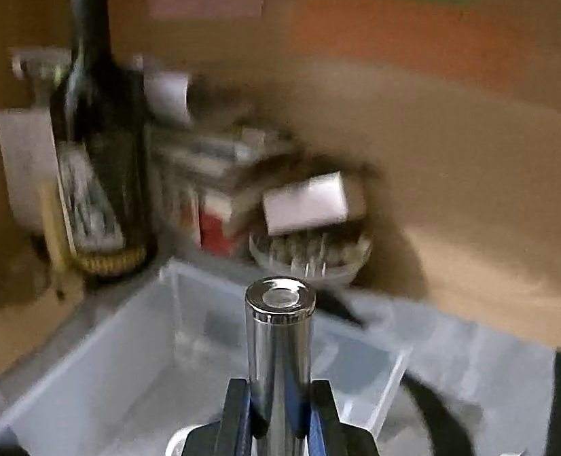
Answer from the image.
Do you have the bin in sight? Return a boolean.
true
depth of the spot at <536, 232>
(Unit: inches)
13
